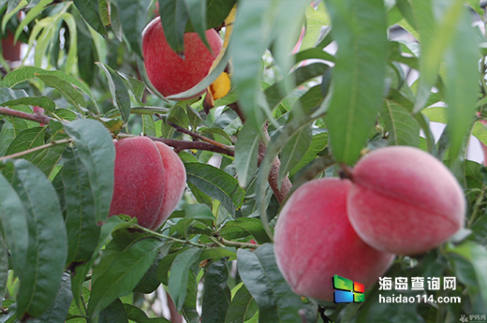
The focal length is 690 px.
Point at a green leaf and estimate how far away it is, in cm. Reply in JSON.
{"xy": [40, 240], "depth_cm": 44.4}
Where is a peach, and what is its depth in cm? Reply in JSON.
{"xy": [323, 242], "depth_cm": 42.5}
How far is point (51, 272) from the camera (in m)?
0.439
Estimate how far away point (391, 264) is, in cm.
44.8
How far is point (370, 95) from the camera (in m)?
0.374
